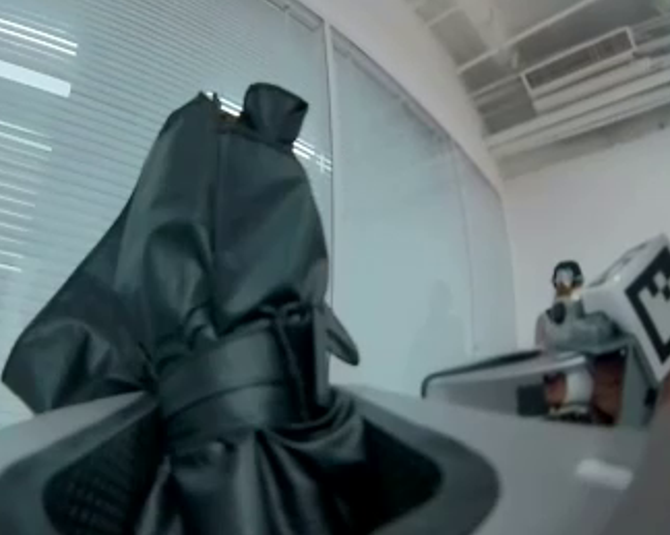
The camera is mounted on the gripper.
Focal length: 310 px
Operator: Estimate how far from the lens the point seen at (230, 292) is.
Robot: 3.0 inches
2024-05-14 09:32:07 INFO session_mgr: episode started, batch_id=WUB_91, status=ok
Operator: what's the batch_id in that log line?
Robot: WUB_91
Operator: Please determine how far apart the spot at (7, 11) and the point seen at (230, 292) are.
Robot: 31.0 inches
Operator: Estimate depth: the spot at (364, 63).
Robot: 54.2 inches
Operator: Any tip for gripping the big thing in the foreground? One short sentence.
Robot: Pinch a thick fold of the soft black material and lift slowly so it doesn't slip or snag.
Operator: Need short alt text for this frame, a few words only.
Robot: Black garment in an office with blinds
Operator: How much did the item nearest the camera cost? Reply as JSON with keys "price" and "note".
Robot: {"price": null, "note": "can't tell from the photo"}
